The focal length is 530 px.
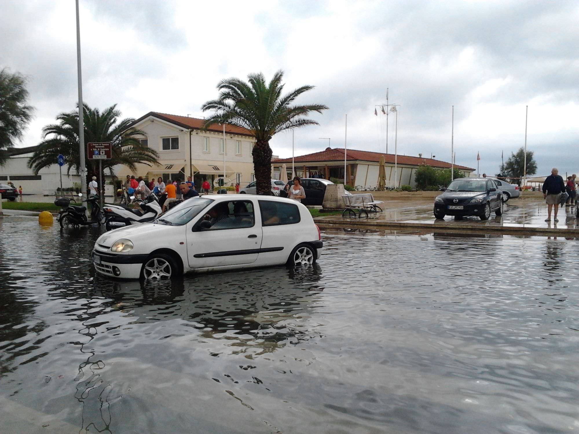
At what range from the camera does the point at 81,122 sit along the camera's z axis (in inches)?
958

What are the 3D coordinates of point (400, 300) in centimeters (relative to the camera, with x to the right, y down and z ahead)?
(152, 114, 723)

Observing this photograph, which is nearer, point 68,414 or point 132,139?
point 68,414

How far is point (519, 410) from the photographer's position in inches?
151

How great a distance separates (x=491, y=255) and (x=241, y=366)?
8665 mm

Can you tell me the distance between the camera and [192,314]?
6508mm

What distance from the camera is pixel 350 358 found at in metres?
4.89

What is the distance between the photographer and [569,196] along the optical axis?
27.8m

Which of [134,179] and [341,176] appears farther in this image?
[341,176]

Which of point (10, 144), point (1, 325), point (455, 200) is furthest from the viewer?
point (10, 144)

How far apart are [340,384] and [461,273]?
5724 mm

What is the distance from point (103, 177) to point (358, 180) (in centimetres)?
2672

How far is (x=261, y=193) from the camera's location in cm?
2503

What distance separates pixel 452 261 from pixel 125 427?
28.0 ft

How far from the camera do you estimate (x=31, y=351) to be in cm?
508

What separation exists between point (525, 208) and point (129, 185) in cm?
2133

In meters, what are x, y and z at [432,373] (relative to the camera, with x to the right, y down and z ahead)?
(1.22, 1.33, 4.52)

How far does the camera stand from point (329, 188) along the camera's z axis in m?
25.5

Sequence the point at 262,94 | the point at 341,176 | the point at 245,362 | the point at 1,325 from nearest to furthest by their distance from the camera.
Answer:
the point at 245,362, the point at 1,325, the point at 262,94, the point at 341,176

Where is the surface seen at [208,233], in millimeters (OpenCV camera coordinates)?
(-1342, 270, 8773)

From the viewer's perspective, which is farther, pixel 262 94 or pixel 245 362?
pixel 262 94

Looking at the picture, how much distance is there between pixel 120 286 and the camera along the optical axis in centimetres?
816

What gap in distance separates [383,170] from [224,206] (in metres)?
38.5
